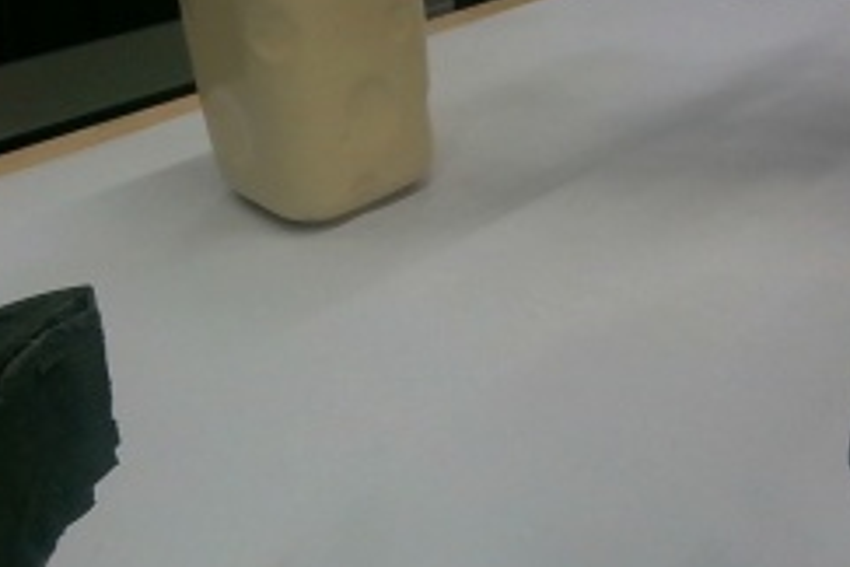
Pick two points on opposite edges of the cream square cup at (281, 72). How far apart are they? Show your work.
Actual span ≈ 9.8 cm
Edge pixels: (196, 80), (426, 61)
Span in the image = √((426 - 196)² + (80 - 61)²) = 231 px
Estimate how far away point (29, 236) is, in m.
0.349
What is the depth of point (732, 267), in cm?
27.6
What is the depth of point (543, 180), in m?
0.352
